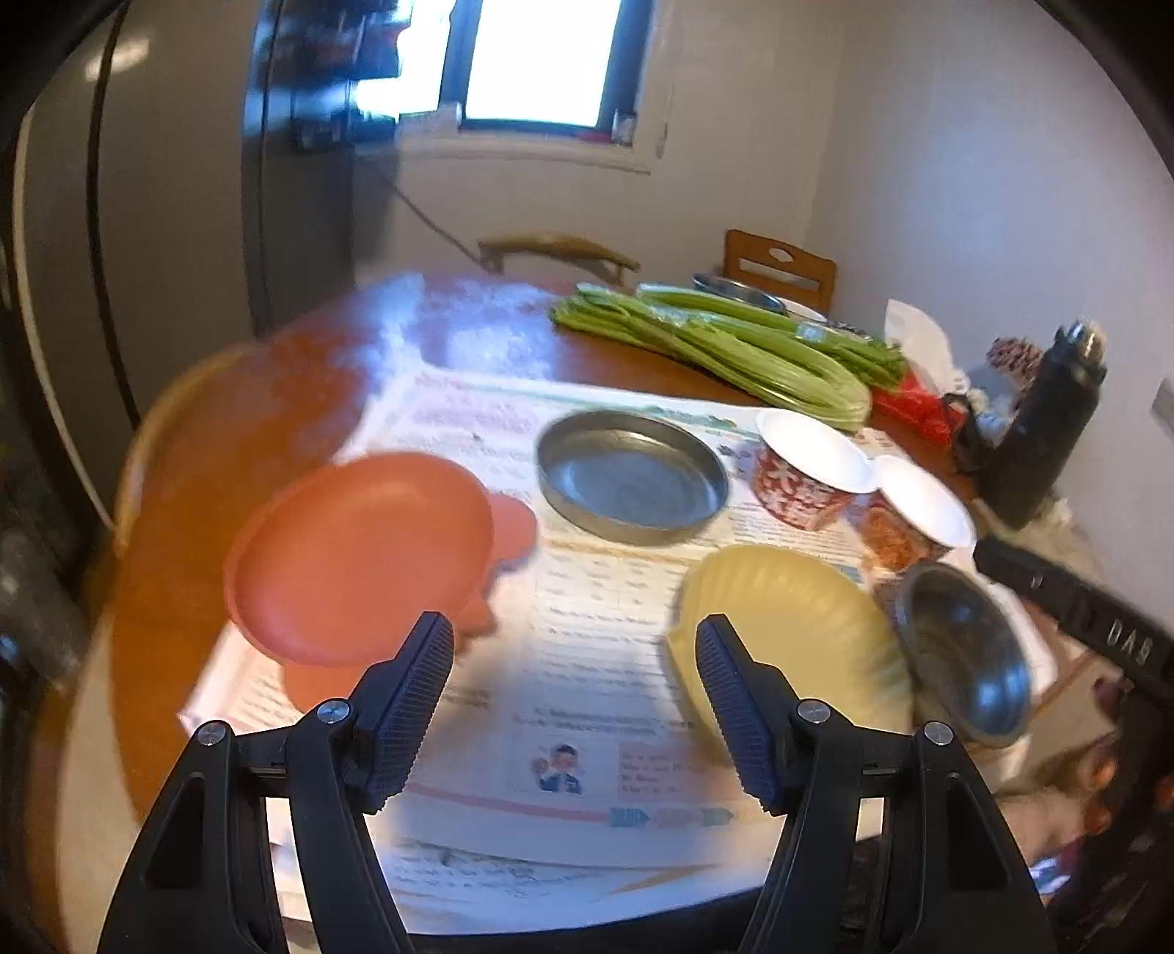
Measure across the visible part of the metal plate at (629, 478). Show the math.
True size ≈ 13.6 cm
Edges: (537, 455), (724, 502)
Size in the image = √((724 − 537)² + (502 − 455)²) = 193 px
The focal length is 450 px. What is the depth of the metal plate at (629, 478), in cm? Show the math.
Distance from the camera = focal length × true size / size in the image = 450 × 13.6 / 193 = 31.7 cm
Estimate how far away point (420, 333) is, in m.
0.484
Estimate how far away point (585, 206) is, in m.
1.196
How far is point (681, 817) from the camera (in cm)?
15.7
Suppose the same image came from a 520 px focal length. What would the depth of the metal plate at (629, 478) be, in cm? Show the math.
Distance from the camera = focal length × true size / size in the image = 520 × 13.6 / 193 = 36.6 cm
